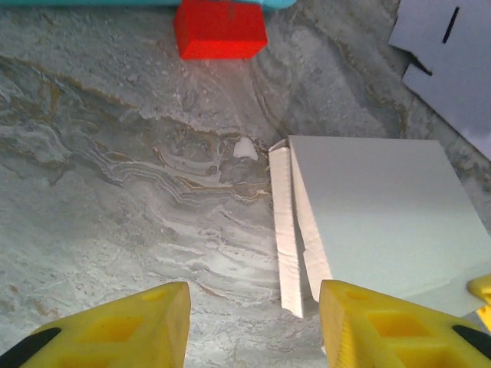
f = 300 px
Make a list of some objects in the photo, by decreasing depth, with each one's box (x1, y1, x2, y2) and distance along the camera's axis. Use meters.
- gray cardboard box: [389, 0, 491, 159], 0.346 m
- gray cardboard box: [270, 136, 491, 317], 0.230 m
- red block: [173, 0, 267, 59], 0.200 m

